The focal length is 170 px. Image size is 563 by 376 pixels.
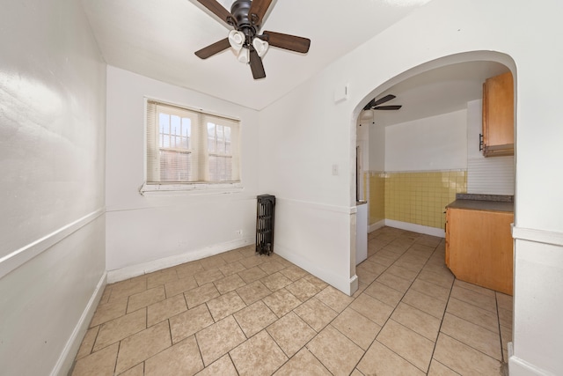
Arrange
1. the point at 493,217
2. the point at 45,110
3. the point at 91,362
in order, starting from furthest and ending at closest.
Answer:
the point at 493,217 > the point at 91,362 > the point at 45,110

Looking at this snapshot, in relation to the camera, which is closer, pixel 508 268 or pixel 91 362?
pixel 91 362

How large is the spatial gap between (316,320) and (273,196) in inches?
72.1

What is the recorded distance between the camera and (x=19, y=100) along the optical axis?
804 mm

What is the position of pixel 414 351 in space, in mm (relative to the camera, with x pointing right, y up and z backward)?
(1002, -1230, -1296)

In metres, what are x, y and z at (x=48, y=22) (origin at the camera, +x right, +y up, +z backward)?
(-1.37, 0.97, -1.01)

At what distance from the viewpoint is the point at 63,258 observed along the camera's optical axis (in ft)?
3.80

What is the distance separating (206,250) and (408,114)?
15.9ft

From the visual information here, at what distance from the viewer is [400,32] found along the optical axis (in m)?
1.54

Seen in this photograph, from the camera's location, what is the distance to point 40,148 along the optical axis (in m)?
0.96

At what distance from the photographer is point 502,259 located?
76.7 inches

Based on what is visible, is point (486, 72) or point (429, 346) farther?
point (486, 72)

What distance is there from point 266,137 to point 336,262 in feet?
7.90

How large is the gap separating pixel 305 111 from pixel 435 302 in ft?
8.85

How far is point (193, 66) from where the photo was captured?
6.98 feet

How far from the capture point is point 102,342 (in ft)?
4.50

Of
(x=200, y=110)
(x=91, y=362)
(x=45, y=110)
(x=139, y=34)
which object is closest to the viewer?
(x=45, y=110)

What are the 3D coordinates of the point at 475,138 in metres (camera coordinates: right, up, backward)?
(3.55, 0.90, -3.15)

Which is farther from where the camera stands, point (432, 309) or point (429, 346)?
point (432, 309)

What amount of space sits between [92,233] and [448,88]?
498 cm

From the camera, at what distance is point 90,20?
5.08 ft

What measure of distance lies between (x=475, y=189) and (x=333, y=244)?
3.19 meters

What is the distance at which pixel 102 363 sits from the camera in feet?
4.00
